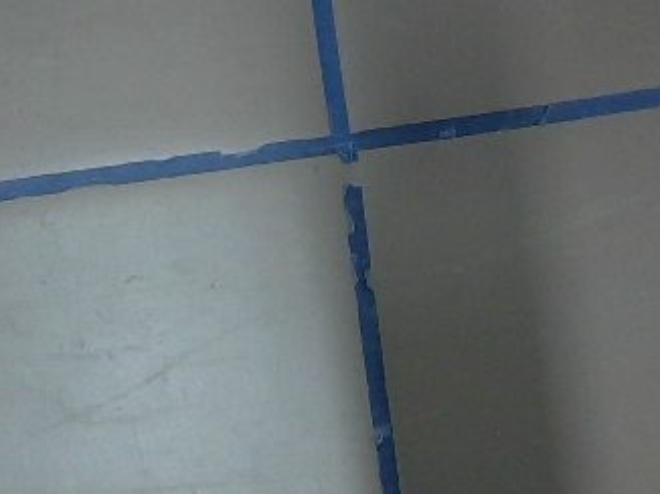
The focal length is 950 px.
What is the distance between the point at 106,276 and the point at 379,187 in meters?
0.15

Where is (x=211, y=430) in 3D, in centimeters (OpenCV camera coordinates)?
(-6.3, 9.7, 49.7)

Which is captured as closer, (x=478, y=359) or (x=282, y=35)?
(x=282, y=35)

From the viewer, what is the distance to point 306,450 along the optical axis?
1.645ft

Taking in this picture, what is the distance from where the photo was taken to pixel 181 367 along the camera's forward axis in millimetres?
491

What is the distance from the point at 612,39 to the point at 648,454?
219mm

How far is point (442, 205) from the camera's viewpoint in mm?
481

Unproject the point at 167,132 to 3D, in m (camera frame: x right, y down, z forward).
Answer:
(-0.081, -0.057, 0.470)

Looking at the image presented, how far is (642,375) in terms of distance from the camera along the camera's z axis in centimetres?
50.1

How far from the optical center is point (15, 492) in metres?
0.50

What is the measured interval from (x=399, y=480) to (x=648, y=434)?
0.14 meters

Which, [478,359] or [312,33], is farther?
[478,359]

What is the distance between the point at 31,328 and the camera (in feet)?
1.59

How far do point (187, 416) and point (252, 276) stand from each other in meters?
0.08

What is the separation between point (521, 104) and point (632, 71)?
0.187 ft

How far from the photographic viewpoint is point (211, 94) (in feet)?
1.53

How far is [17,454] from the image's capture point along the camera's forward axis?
49.6 cm

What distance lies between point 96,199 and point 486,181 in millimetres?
197

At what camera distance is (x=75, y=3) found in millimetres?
457

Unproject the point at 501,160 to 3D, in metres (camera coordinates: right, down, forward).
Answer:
(0.086, -0.043, 0.478)
